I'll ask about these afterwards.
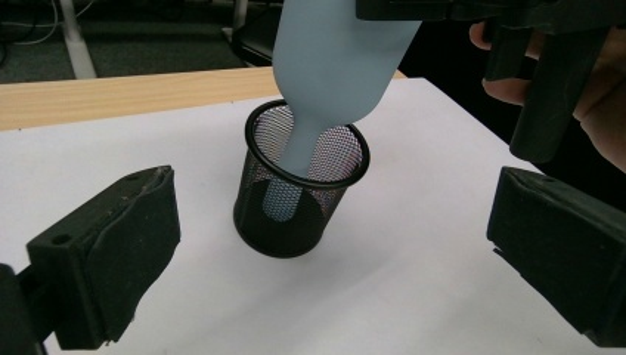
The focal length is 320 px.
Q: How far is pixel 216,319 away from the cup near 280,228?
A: roughly 7.6 centimetres
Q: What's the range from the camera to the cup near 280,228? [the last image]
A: Estimated at 23.8 centimetres.
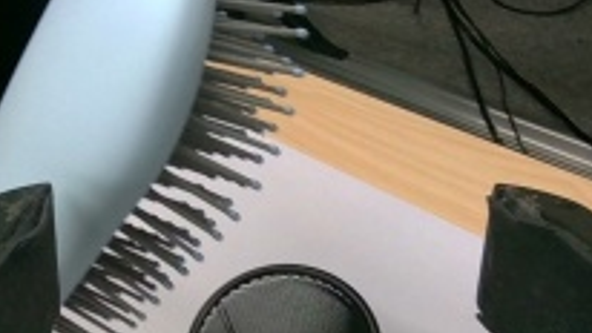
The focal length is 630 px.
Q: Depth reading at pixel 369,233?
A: Looks like 43.9 centimetres.
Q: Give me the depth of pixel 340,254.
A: 43.1 centimetres or so.
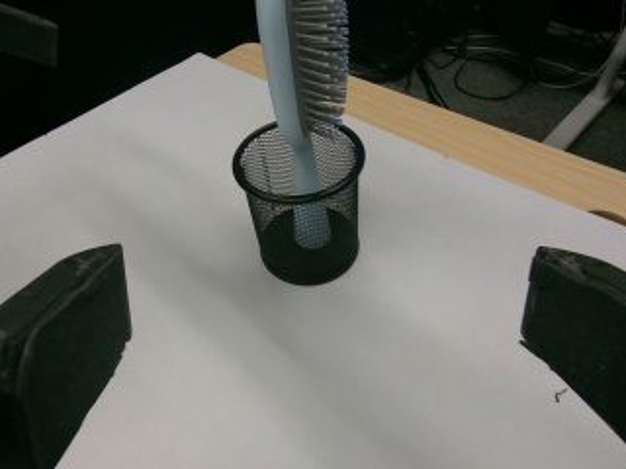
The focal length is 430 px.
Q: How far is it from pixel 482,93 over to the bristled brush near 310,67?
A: roughly 157.4 centimetres
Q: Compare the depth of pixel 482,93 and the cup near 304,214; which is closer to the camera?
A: It looks like the cup near 304,214 is nearer.
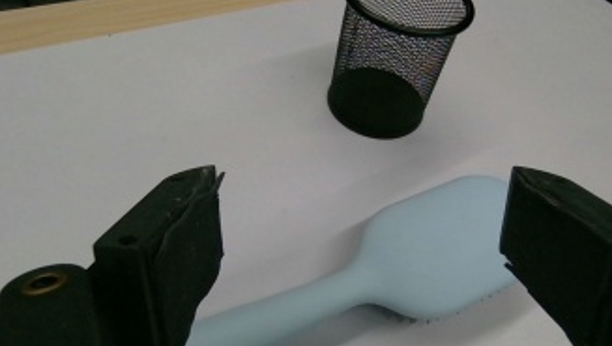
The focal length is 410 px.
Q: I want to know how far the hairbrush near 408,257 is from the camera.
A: Approximately 21.4 centimetres.
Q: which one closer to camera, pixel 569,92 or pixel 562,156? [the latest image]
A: Pixel 562,156, it seems.
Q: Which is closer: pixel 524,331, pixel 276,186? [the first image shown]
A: Pixel 276,186 is the nearer one.
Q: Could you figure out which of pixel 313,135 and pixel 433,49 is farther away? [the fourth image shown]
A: Farther: pixel 313,135
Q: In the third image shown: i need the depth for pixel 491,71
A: 168.3 centimetres from the camera.
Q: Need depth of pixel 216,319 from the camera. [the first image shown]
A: 21.9 centimetres from the camera.
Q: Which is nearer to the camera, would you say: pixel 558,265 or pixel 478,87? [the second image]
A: pixel 558,265
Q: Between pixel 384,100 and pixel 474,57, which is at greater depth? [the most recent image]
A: My answer is pixel 474,57.
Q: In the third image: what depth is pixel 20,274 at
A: Pixel 20,274 sits about 36.0 centimetres away.
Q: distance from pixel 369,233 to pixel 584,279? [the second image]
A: About 36.2 centimetres, straight-line.
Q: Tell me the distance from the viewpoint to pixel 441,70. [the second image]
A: 150.9 centimetres.
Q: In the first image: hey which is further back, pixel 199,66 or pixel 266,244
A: Pixel 199,66 is deeper.
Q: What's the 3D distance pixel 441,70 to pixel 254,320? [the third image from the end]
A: It's about 126.7 centimetres.
